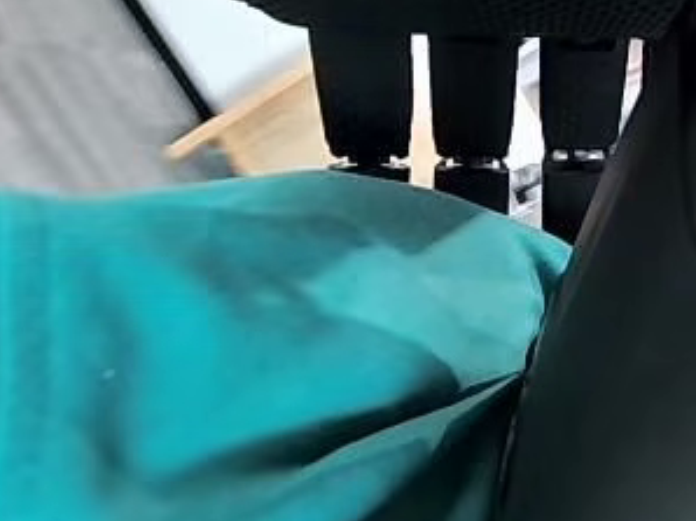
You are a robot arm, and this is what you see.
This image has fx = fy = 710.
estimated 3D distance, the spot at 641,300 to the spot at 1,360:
3.0in
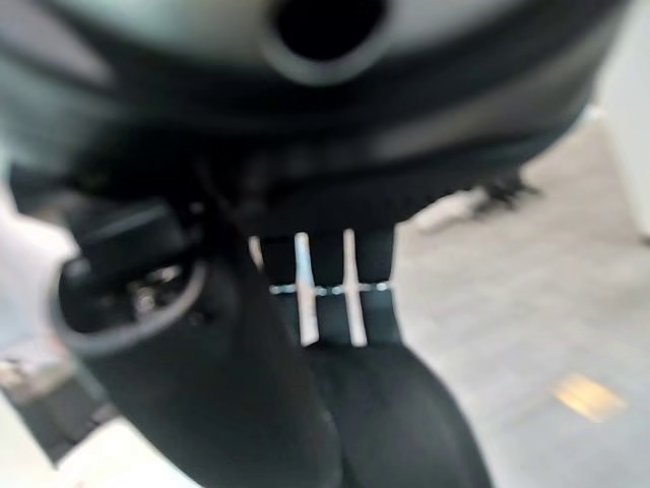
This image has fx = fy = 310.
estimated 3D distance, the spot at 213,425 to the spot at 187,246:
1.4in
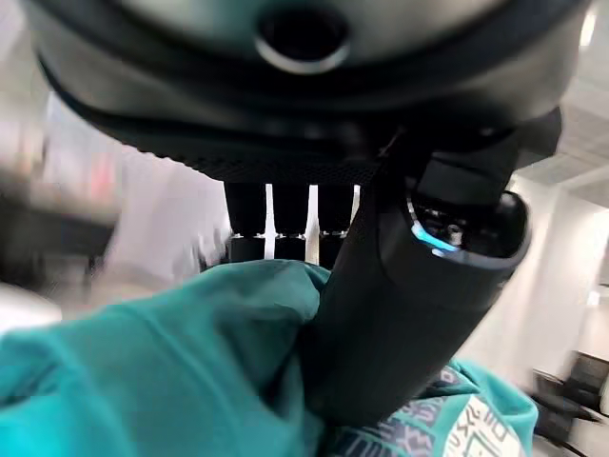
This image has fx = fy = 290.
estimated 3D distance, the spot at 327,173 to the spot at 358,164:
0.4in
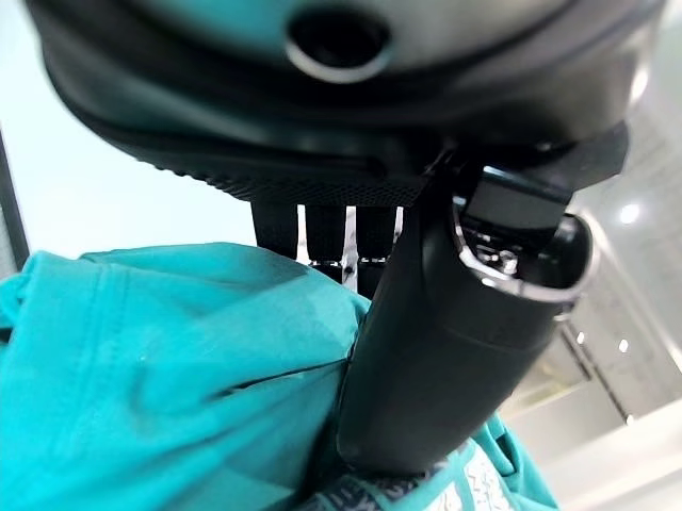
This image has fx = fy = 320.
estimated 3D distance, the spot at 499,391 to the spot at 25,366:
4.2in
